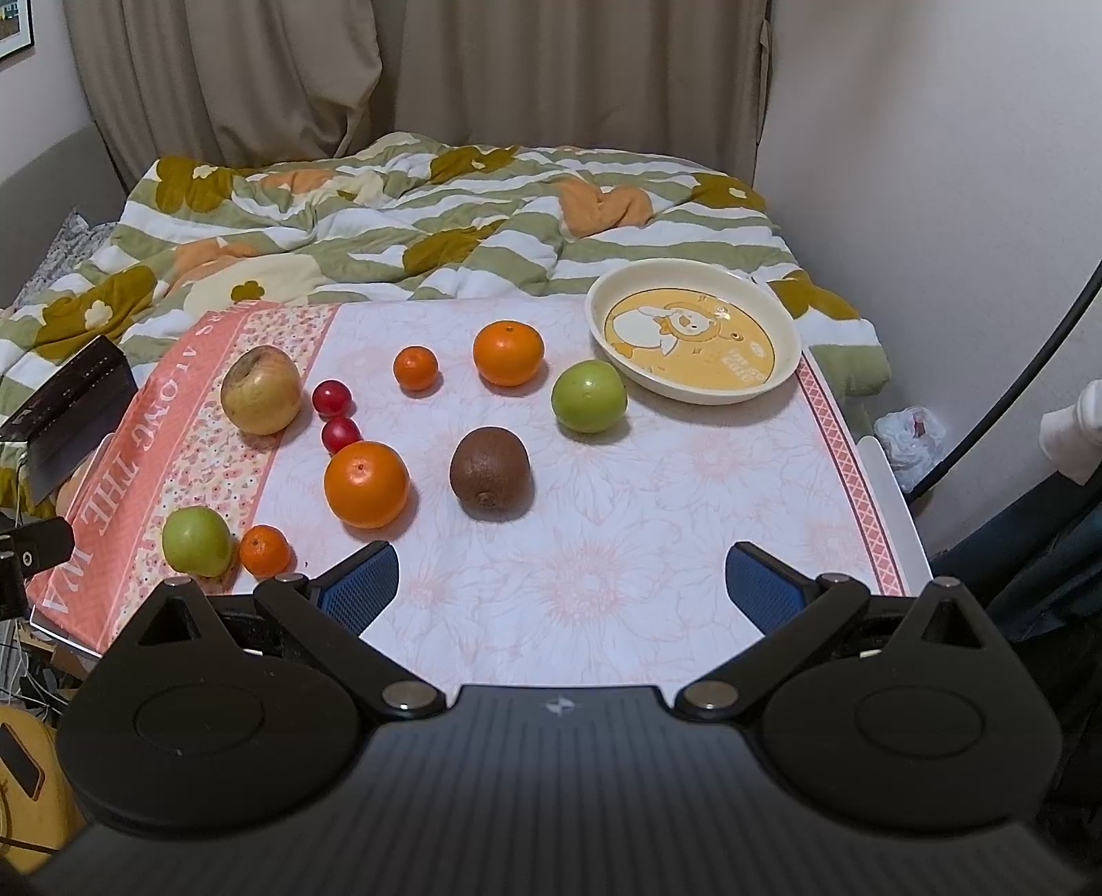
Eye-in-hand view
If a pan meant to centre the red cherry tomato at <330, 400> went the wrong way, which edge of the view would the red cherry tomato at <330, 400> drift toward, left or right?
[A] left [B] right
A
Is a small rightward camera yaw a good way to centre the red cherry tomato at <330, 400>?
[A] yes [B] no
B
